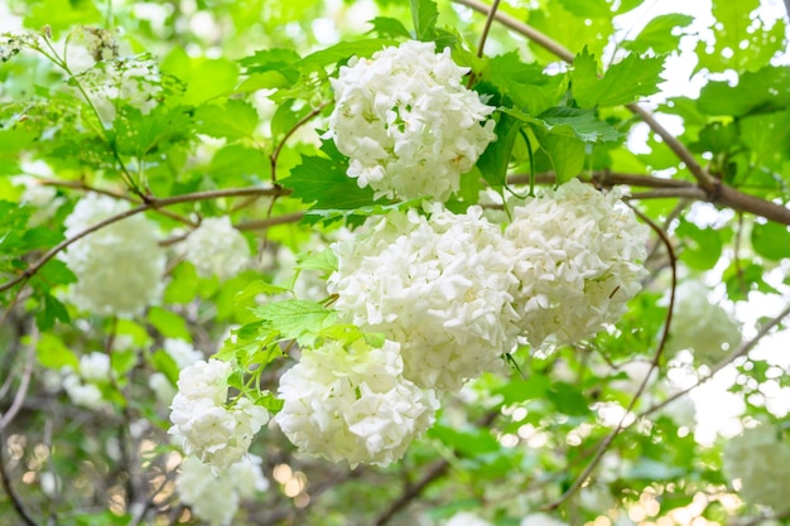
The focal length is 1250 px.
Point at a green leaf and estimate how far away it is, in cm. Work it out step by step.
Position in the image: (343, 52)
Endpoints: (294, 66), (396, 42)
Size in the image = √((396 − 294)² + (66 − 42)²) = 105 px
Physical size ≈ 4.6 cm
Depth = focal length × physical size / size in the image = 1250 × 4.6 / 105 = 54.8 cm
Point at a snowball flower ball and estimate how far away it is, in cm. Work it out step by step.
Position in the image: (430, 290)
Endpoints: (352, 237), (511, 348)
Size in the image = √((511 − 352)² + (348 − 237)²) = 194 px
Physical size ≈ 7.3 cm
Depth = focal length × physical size / size in the image = 1250 × 7.3 / 194 = 47.0 cm
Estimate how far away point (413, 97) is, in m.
0.49
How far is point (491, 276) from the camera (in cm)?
47.8
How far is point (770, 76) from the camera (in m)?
0.70
